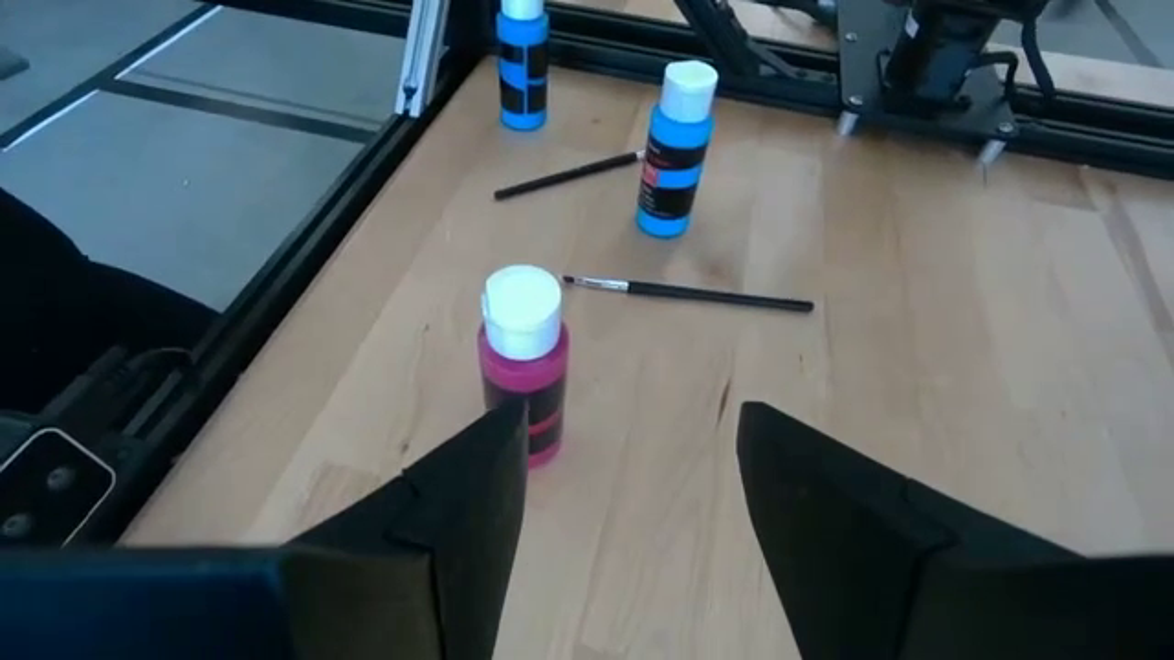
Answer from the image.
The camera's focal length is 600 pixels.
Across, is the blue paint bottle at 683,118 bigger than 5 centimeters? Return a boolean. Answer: False
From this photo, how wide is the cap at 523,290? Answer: Looks like 2.6 centimeters.
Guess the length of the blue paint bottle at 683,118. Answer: About 10.1 centimeters, I think.
